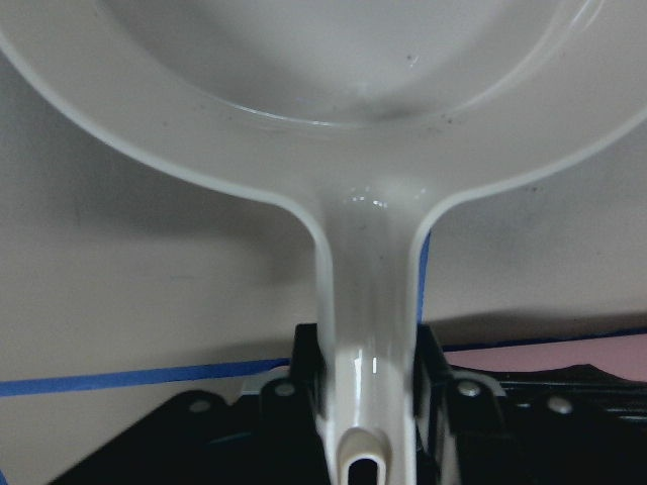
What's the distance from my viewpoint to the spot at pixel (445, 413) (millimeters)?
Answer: roughly 102mm
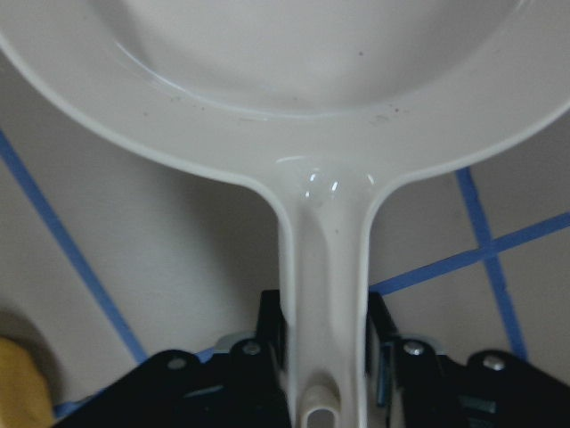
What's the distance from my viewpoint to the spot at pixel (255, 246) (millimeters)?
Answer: roughly 259mm
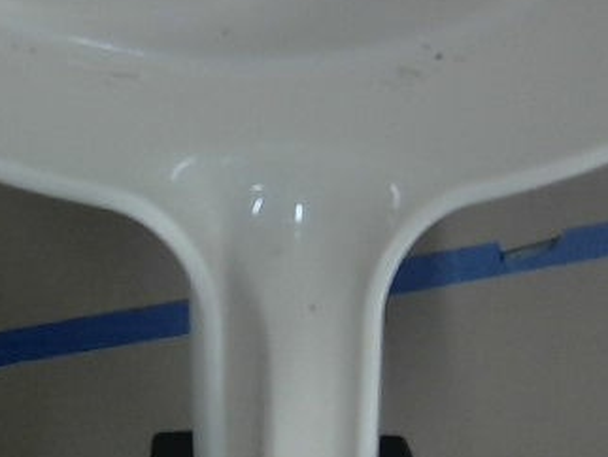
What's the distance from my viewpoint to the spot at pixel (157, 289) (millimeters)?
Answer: roughly 220mm
